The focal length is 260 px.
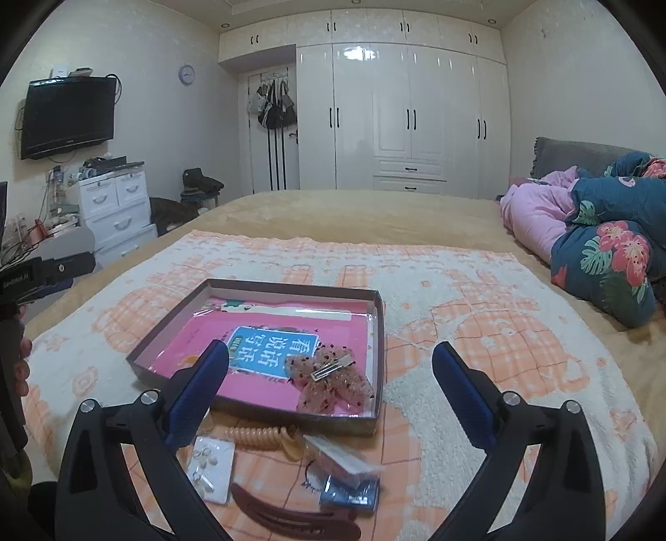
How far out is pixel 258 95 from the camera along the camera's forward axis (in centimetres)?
268.0

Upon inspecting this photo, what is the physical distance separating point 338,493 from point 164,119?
2642 mm

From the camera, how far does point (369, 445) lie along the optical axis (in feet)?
0.644

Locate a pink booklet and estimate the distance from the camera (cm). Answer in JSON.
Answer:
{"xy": [329, 333], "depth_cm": 35.2}

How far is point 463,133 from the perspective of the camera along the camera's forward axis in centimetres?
211.6

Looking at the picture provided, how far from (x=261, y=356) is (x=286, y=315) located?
9.8 cm

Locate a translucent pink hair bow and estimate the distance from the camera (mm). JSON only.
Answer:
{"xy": [333, 377], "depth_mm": 248}

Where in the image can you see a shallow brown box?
(377, 354)

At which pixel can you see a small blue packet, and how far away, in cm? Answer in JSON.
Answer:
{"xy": [352, 491], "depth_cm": 13.8}

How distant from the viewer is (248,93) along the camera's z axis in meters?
2.709

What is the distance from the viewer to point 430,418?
213 millimetres

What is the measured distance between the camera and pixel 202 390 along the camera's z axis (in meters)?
0.079

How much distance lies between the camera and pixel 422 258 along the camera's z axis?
57.9 cm

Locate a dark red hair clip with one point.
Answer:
[291, 518]

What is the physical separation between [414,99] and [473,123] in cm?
67.9

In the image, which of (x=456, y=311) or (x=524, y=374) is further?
(x=456, y=311)

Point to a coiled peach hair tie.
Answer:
[260, 437]

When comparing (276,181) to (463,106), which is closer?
(463,106)

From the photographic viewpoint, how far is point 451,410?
0.217 m

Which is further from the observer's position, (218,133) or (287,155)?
(287,155)

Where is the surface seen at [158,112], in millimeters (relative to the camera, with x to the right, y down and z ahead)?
(-1524, -1428, 1533)

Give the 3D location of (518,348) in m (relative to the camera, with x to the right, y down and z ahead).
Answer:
(0.272, 0.109, 0.284)

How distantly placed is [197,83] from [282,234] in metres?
2.563
